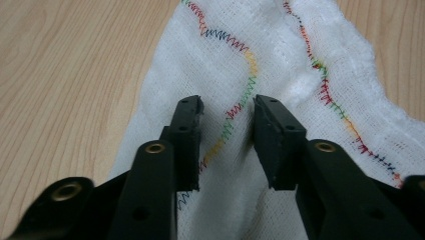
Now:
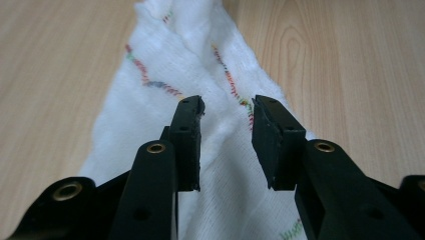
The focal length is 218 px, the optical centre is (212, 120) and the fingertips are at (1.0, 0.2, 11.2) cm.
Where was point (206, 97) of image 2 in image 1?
[279, 49]
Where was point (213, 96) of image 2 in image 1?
[287, 48]
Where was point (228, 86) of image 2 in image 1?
[303, 41]
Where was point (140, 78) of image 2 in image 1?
[197, 26]
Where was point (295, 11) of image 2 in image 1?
out of view
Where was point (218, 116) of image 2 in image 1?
[292, 74]
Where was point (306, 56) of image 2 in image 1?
[408, 7]
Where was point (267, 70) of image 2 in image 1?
[353, 24]
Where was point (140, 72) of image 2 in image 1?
[197, 18]
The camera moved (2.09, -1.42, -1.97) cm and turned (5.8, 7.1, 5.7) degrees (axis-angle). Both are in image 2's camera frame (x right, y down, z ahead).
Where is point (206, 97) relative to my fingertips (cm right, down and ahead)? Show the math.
In image 1: (279, 49)
Lens distortion: small
Without the rotation = (279, 49) rotated by (-5.8, -7.1, -5.7) degrees = (243, 70)
Parallax in x = 243 - 206 = 37 px
Pixels from centre = 243 - 212 = 31 px
Depth = (focal length * move right - pixels from centre * move ahead) / parallax = (218 * 2.09 - 31 * (-1.97)) / 37 = (455.62 - (-61.07)) / 37 = 516.69 / 37 = 14.0 cm
Right of the camera = (x - centre x) * depth / focal length = (206 - 212) * 14.0 / 218 = -0.4 cm
Down from the camera = (y - centre y) * depth / focal length = (97 - 120) * 14.0 / 218 = -1.5 cm
Offset = (right, down, depth) - fingertips = (-0.4, -1.5, 14.0) - (1.0, 0.2, 11.2) = (-1.4, -1.7, 2.8) cm
Would closing now pinch that exact spot? no
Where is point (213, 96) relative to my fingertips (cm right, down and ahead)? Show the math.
In image 1: (287, 48)
Lens distortion: small
Without the rotation = (287, 48) rotated by (-5.8, -7.1, -5.7) degrees = (250, 68)
Parallax in x = 250 - 213 = 37 px
Pixels from centre = 250 - 212 = 38 px
Depth = (focal length * move right - pixels from centre * move ahead) / parallax = (218 * 2.09 - 38 * (-1.97)) / 37 = (455.62 - (-74.86)) / 37 = 530.48 / 37 = 14.3 cm
Right of the camera = (x - centre x) * depth / focal length = (213 - 212) * 14.3 / 218 = 0.1 cm
Down from the camera = (y - centre y) * depth / focal length = (96 - 120) * 14.3 / 218 = -1.6 cm
Offset = (right, down, depth) - fingertips = (0.1, -1.6, 14.3) - (1.0, 0.2, 11.2) = (-0.9, -1.8, 3.1) cm
Would closing now pinch that exact spot? no
